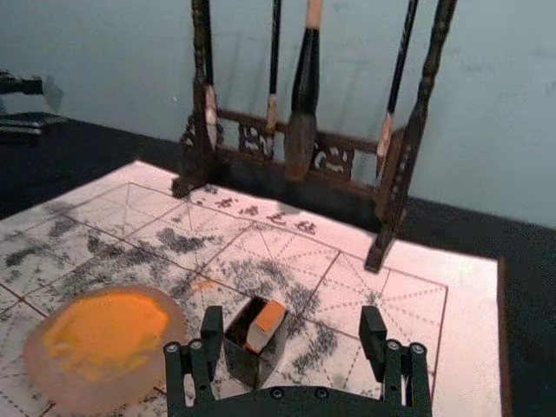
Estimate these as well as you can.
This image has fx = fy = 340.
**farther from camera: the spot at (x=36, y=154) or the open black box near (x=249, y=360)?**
the spot at (x=36, y=154)

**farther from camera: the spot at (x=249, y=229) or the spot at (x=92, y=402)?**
the spot at (x=249, y=229)

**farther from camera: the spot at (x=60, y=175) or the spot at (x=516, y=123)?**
the spot at (x=60, y=175)

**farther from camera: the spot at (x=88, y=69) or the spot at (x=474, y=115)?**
the spot at (x=88, y=69)

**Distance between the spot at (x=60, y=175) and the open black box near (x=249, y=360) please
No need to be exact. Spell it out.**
forty-one centimetres

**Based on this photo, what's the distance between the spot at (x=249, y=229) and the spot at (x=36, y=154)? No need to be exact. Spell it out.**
forty centimetres

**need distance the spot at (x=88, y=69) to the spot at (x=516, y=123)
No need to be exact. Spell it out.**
sixty-nine centimetres

